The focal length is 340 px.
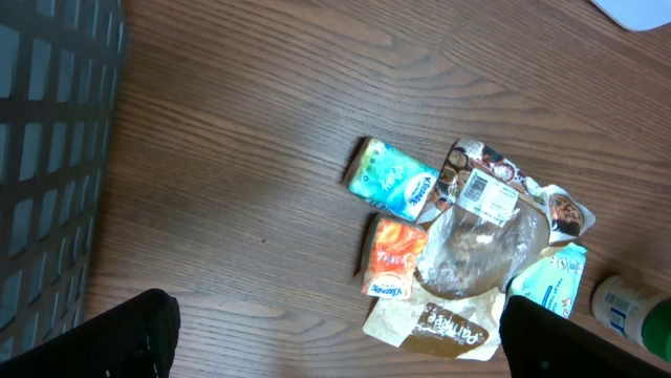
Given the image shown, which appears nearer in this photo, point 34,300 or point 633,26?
point 34,300

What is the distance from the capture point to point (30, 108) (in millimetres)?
153

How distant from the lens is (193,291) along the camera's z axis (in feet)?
1.05

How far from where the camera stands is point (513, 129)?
353 millimetres

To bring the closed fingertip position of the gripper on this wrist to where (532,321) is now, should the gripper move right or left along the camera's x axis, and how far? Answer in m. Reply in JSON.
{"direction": "right", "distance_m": 0.048}

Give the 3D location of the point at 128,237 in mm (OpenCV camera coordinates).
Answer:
(-186, 42, 301)

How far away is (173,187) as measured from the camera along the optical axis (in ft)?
0.99

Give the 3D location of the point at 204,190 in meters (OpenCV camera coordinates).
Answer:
(-0.119, 0.000, 0.306)

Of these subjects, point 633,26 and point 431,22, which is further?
point 633,26

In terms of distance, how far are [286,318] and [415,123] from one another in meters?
0.23

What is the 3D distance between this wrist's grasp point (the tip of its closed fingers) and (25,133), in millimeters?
162

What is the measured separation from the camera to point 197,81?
28.9 centimetres

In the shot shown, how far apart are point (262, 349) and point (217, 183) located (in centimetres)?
17.6

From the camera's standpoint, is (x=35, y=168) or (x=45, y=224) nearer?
(x=35, y=168)

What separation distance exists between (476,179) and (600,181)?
17.5 cm

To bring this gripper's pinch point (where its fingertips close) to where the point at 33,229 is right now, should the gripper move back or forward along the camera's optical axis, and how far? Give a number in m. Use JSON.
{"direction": "forward", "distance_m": 0.081}

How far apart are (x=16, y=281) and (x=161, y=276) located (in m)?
0.15

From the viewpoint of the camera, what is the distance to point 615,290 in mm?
389

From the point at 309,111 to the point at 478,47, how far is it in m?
0.18

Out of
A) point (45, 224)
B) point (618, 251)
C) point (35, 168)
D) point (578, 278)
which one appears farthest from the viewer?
point (618, 251)

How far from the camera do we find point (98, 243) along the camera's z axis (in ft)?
0.98

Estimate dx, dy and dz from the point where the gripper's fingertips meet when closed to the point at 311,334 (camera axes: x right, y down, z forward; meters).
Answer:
(-0.026, 0.116, 0.258)

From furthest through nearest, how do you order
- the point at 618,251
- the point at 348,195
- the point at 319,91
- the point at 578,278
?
1. the point at 618,251
2. the point at 578,278
3. the point at 348,195
4. the point at 319,91

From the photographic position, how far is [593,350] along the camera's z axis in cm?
6.5

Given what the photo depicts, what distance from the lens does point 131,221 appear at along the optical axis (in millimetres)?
299

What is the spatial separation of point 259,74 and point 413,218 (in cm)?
19.2

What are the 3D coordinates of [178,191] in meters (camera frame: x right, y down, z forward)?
(-0.141, 0.001, 0.302)
